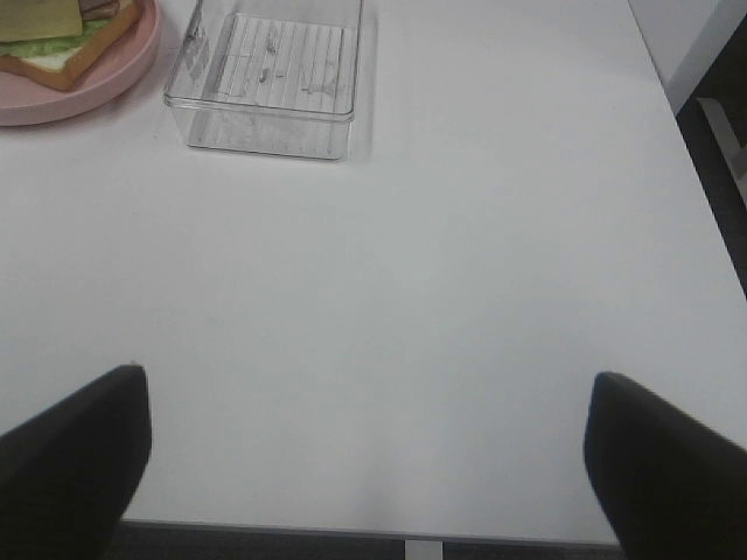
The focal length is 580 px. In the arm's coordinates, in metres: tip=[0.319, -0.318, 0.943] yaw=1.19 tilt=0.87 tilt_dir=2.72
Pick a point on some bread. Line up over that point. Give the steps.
Bread: at (55, 70)
Spot straight below the gripper: (345, 514)
Gap right in the picture ~ -0.220 m
Gap up in the picture ~ 0.303 m
Picture right, in the arm's axes = (cos(yaw), sin(yaw)) = (cos(1.19), sin(1.19)) = (0.372, 0.928)
Picture up, in the arm's axes = (-sin(yaw), cos(yaw)) = (-0.928, 0.372)
Move = gap right * picture right + gap up * picture up = -0.220 * (0.372, 0.928) + 0.303 * (-0.928, 0.372) = (-0.363, -0.091) m
New position = tip + move = (0.319, -0.318) + (-0.363, -0.091) = (-0.044, -0.409) m
Length of the move = sqrt((-0.363)**2 + (-0.091)**2) = 0.374 m
Lined up before moving (within 0.02 m)? 0.374 >= 0.02, so no
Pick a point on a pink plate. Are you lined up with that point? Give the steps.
Pink plate: at (27, 102)
Spot straight below the gripper: (345, 514)
Gap right in the picture ~ -0.244 m
Gap up in the picture ~ 0.288 m
Picture right, in the arm's axes = (cos(yaw), sin(yaw)) = (cos(1.19), sin(1.19)) = (0.372, 0.928)
Picture up, in the arm's axes = (-sin(yaw), cos(yaw)) = (-0.928, 0.372)
Move = gap right * picture right + gap up * picture up = -0.244 * (0.372, 0.928) + 0.288 * (-0.928, 0.372) = (-0.358, -0.119) m
New position = tip + move = (0.319, -0.318) + (-0.358, -0.119) = (-0.039, -0.437) m
Length of the move = sqrt((-0.358)**2 + (-0.119)**2) = 0.377 m
Lined up (within 0.02 m)? 0.377 >= 0.02, so no
